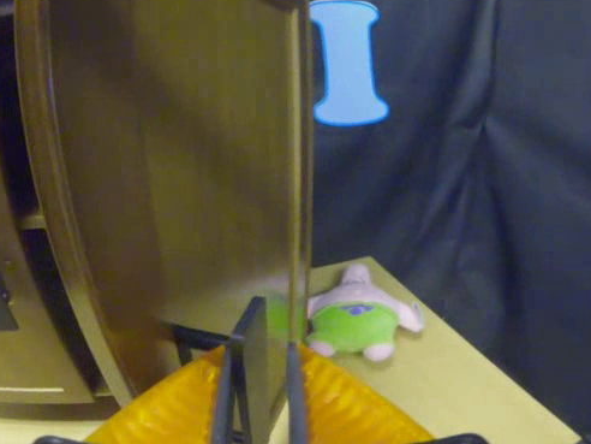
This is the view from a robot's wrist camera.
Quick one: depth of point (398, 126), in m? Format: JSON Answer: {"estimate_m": 0.869}
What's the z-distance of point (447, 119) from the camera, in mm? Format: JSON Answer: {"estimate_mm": 917}
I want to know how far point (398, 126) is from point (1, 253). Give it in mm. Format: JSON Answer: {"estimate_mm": 838}
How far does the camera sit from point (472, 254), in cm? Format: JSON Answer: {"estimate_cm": 112.5}
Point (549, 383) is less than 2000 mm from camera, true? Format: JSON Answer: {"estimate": true}
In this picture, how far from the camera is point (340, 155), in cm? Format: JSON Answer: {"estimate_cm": 85.0}
